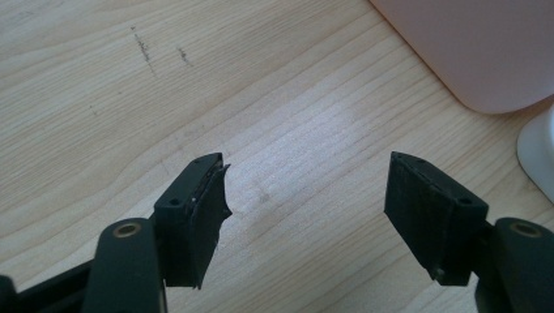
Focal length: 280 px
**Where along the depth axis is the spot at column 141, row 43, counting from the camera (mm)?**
The spot at column 141, row 43 sits about 180 mm away.

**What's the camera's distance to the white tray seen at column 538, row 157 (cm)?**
Its depth is about 13.4 cm.

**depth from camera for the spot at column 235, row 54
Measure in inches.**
Its depth is about 6.8 in.

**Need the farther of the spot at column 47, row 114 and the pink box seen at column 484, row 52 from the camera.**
The more distant is the spot at column 47, row 114.

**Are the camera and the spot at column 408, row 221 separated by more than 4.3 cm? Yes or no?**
yes

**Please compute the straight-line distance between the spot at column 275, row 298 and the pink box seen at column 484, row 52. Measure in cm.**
About 15.2 cm apart.

